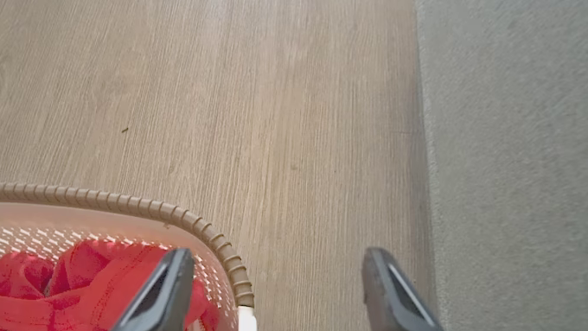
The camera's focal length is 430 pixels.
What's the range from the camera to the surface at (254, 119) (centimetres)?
44.7 centimetres
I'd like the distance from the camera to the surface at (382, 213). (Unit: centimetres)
39.9 centimetres
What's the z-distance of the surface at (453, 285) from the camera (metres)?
0.237 metres
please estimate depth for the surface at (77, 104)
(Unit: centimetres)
45.7 centimetres
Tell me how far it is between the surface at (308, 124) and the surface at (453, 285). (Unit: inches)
9.6 inches
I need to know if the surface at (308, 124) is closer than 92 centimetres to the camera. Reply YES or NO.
YES
